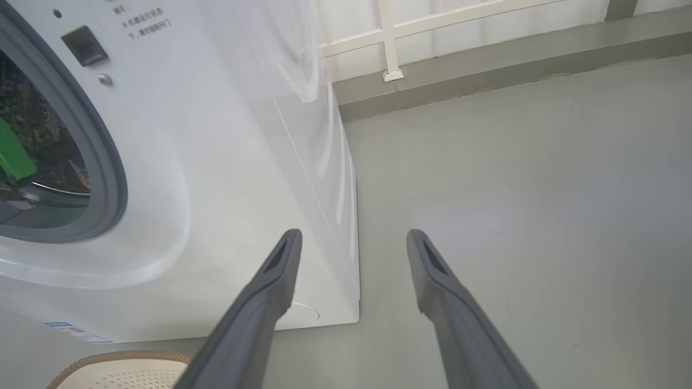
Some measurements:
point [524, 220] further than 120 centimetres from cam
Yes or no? no
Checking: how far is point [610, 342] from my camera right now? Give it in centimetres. About 32.0 centimetres.
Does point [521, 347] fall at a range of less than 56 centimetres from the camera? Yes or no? yes
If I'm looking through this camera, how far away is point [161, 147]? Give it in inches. It's about 8.2 inches away.
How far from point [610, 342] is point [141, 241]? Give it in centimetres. 59.2 centimetres or so.
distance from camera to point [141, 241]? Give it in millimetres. That's 295 millimetres.
